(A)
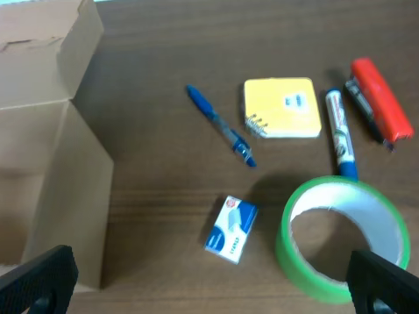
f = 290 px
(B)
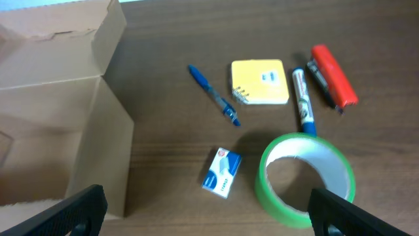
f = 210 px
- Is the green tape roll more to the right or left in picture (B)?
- Right
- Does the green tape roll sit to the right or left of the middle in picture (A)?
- Right
